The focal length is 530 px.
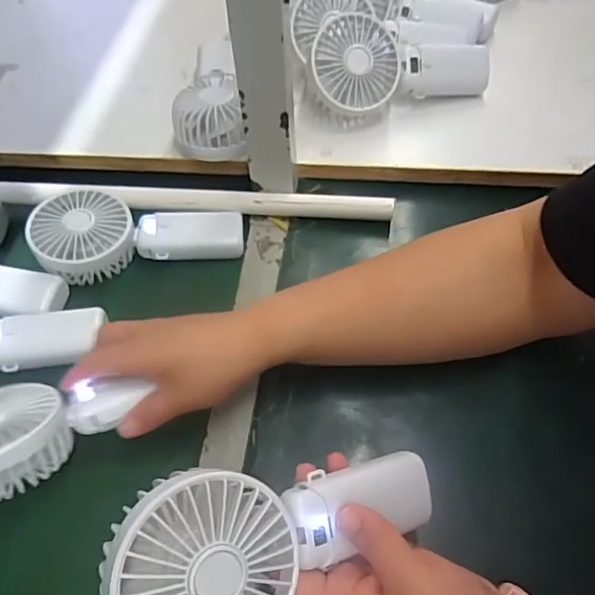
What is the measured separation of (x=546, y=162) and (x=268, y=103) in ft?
0.846

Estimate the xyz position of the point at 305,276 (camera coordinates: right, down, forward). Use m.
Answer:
(0.007, -0.017, 0.465)

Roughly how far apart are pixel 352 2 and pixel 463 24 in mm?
117

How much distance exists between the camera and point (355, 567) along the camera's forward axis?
0.872 feet

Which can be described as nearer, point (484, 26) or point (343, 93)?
point (343, 93)

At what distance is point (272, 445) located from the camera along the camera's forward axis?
36.5 centimetres

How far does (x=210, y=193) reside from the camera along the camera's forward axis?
1.650ft

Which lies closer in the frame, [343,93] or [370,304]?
[370,304]

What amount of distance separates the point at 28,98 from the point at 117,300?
283 millimetres

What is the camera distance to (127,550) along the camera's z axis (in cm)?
20.8

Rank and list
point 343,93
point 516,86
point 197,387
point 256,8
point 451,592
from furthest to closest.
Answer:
1. point 516,86
2. point 343,93
3. point 256,8
4. point 197,387
5. point 451,592

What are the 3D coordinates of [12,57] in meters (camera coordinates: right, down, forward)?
(-0.329, -0.273, 0.649)

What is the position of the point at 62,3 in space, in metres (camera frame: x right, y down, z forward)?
(-0.304, -0.376, 0.737)

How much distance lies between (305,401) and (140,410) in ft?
0.379

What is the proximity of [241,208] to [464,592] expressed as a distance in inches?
14.45

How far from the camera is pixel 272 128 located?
45.3 centimetres

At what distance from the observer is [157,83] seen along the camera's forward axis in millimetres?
607

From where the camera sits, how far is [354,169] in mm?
523

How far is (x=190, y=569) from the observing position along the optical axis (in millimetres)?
216

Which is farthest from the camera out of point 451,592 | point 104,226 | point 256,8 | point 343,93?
point 343,93

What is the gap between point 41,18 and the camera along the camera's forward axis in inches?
28.16

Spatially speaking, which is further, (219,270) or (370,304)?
(219,270)

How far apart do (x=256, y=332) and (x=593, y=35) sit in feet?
1.878
